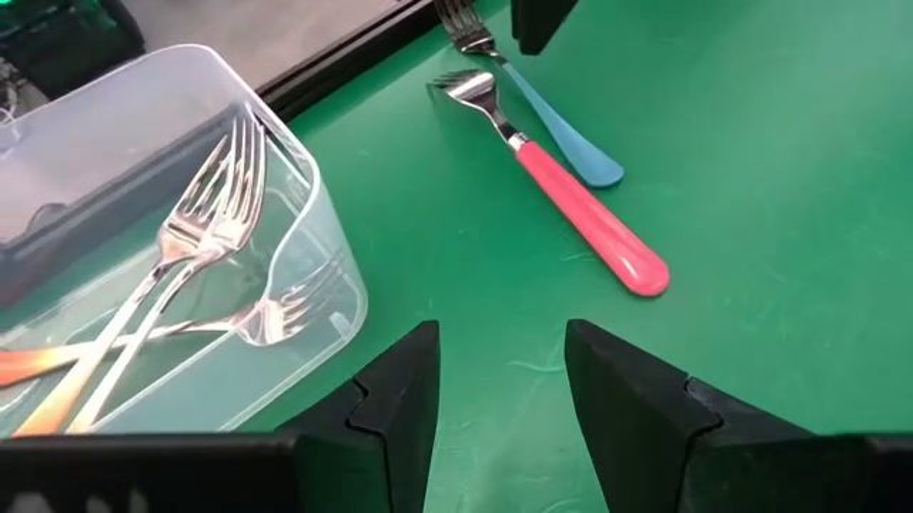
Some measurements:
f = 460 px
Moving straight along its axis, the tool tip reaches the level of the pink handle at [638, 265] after 9 centimeters.
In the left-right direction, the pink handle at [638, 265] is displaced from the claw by 6 centimeters right.
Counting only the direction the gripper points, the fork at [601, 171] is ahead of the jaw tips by 14 centimeters.
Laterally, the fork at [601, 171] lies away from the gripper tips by 6 centimeters right.
